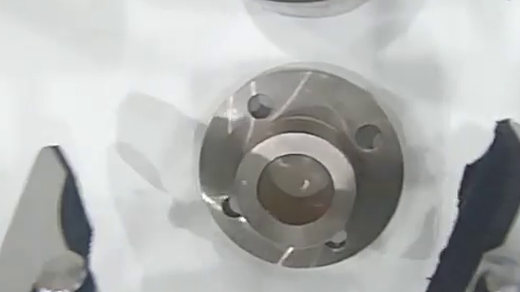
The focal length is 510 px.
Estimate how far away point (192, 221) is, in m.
0.157
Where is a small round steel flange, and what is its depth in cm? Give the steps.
Pixel: (300, 182)
Opposite edges: (200, 167), (402, 167)
Size in pixels = 402 - 200 = 202 px
Real size ~ 5.5 cm
Depth = focal length * real size / size in pixels = 510 * 5.5 / 202 = 13.9 cm
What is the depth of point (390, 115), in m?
0.142
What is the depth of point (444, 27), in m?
0.135
